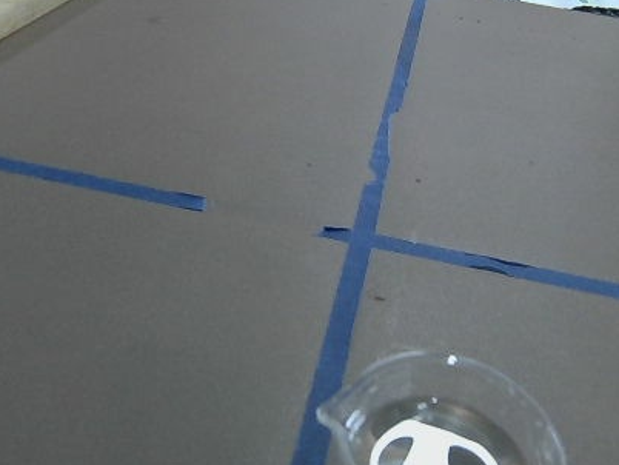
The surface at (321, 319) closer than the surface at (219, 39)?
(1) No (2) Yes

2

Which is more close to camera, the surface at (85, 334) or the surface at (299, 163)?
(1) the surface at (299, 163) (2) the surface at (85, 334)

2

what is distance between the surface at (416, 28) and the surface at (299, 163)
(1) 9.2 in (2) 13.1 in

1

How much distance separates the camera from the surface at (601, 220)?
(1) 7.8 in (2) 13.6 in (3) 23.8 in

2

